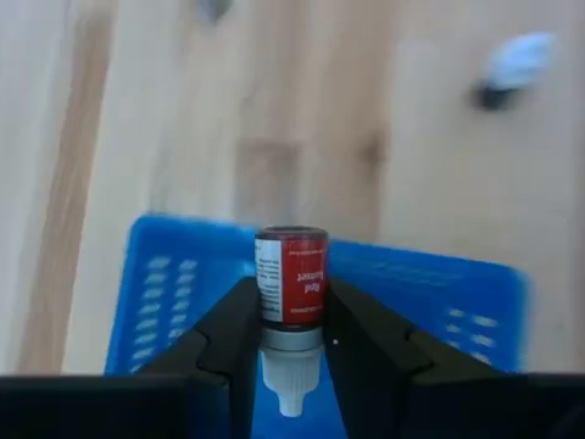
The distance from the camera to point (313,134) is 22.4 centimetres.
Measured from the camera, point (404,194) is 21.3 centimetres away.
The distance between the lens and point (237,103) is 23.3 centimetres.
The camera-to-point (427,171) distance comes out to 21.3 centimetres.
